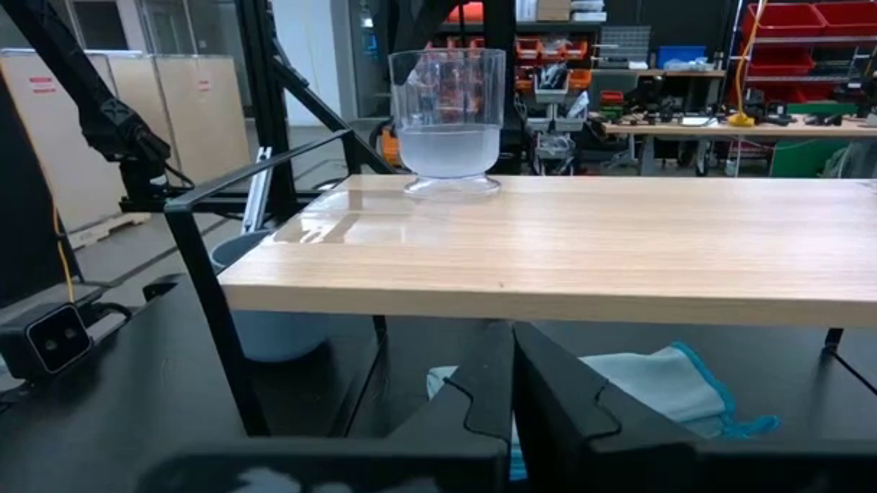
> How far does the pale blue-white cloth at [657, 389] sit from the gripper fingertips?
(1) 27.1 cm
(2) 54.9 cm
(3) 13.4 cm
1
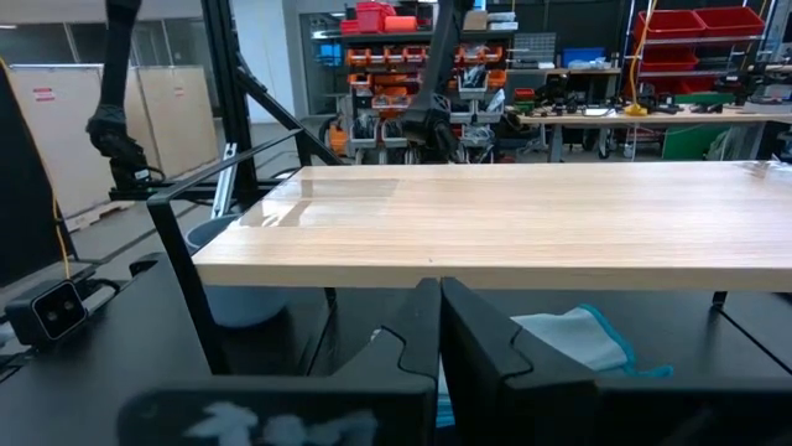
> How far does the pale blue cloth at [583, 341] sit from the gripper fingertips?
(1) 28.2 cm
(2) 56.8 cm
1
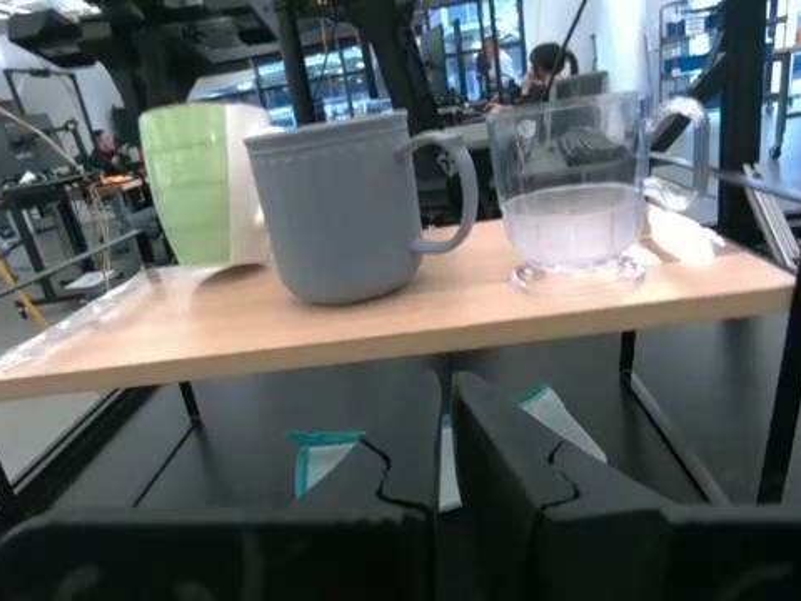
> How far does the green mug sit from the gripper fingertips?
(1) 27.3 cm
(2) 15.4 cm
1
